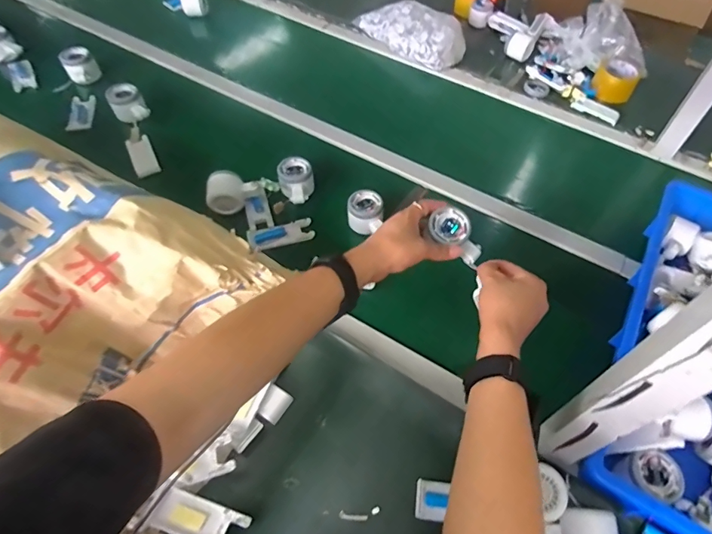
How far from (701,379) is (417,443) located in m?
0.326

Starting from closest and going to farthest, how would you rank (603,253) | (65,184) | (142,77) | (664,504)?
(664,504), (65,184), (603,253), (142,77)

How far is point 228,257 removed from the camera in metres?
0.553

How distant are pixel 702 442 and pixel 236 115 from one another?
3.181ft

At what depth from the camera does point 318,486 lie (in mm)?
517

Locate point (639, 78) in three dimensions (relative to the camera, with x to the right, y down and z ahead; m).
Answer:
(0.700, -0.464, 0.992)

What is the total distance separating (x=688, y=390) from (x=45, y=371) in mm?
597

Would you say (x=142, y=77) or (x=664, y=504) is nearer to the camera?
(x=664, y=504)

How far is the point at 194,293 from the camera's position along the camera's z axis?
1.774 feet

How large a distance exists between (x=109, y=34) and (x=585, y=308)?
4.980 ft

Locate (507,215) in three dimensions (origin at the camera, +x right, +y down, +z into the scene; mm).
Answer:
(304, -102, 827)

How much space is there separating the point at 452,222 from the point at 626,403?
1.007 ft

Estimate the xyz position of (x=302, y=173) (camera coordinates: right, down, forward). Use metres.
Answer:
(-0.093, -0.168, 0.782)

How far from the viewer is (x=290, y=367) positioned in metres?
0.600

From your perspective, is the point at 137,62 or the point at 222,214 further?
the point at 137,62

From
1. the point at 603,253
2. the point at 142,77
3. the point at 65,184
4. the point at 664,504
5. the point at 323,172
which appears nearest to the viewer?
the point at 664,504

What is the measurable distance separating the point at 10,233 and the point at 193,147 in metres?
0.435

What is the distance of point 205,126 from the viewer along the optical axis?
3.069ft

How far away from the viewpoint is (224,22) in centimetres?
137.2

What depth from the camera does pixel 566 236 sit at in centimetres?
76.4

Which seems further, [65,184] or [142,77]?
[142,77]

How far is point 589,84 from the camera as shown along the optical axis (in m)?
1.008

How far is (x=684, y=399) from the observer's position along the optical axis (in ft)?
0.961
